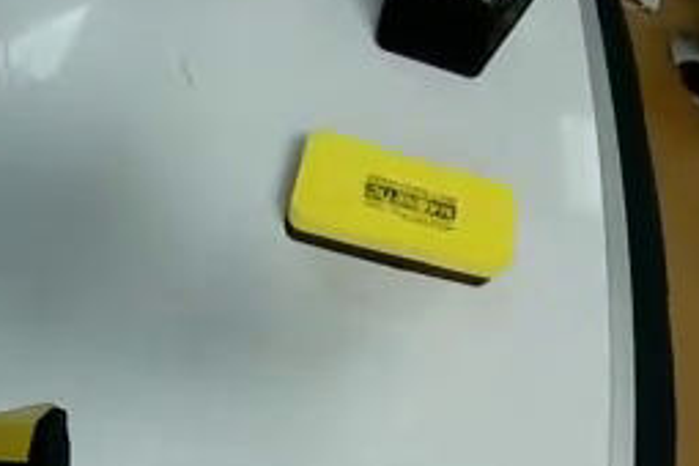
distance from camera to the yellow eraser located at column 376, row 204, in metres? approximately 0.268 m
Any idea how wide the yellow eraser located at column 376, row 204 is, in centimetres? approximately 5.5 cm
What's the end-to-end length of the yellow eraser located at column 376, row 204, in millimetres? approximately 109 mm
